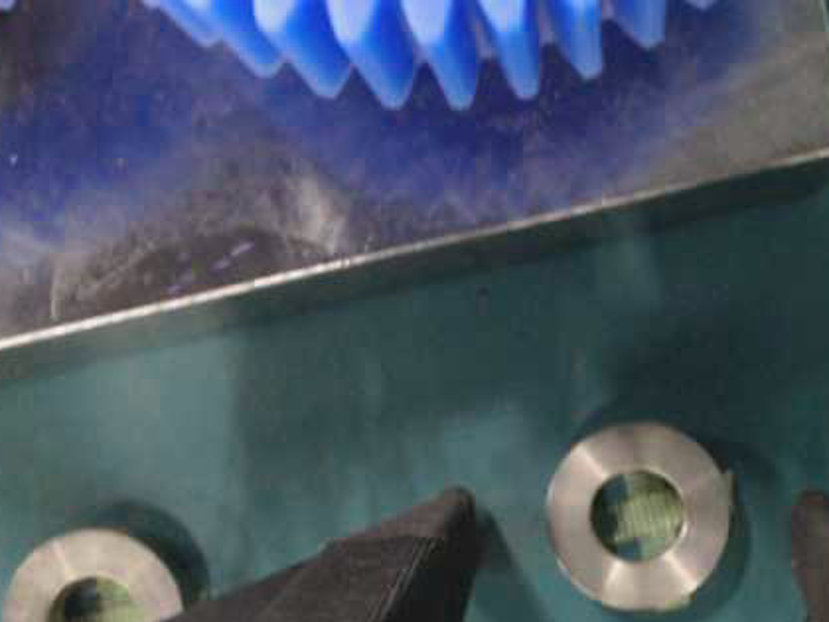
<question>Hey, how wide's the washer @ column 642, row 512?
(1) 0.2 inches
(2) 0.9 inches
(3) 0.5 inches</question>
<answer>(2) 0.9 inches</answer>
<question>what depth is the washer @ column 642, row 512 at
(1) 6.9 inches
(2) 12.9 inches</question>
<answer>(1) 6.9 inches</answer>
